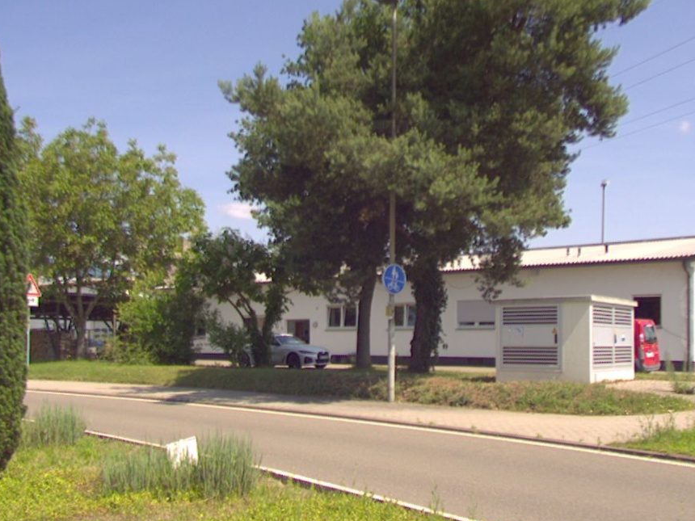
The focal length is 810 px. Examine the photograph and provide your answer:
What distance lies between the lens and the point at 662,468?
878 cm

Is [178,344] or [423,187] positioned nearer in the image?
[423,187]

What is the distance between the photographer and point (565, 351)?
52.5 feet

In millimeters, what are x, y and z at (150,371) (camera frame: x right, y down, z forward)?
(-5986, 3282, 24099)

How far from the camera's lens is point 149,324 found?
29655mm

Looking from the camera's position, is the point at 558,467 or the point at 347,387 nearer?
the point at 558,467

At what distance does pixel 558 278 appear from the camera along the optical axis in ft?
108

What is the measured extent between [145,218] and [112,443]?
2589 cm

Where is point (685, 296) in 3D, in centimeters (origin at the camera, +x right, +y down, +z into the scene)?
(1241, 133, 3003)

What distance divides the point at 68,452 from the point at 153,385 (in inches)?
509

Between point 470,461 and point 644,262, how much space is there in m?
23.3

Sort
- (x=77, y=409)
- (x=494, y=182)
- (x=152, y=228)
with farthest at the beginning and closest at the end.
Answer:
(x=152, y=228)
(x=494, y=182)
(x=77, y=409)

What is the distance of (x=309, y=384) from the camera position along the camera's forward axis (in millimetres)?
18776

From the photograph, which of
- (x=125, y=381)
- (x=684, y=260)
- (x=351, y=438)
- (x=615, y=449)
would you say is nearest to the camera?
(x=615, y=449)

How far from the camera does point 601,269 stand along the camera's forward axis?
105 feet

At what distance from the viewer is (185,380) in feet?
73.2

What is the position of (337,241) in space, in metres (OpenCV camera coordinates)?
(-0.24, -0.41, 17.85)

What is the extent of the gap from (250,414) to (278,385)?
4371 mm

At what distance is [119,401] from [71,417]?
837 centimetres

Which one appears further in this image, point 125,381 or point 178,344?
point 178,344

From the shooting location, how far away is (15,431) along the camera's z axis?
7199mm

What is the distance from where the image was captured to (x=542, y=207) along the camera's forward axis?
1623cm

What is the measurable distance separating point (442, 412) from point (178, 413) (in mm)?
5186
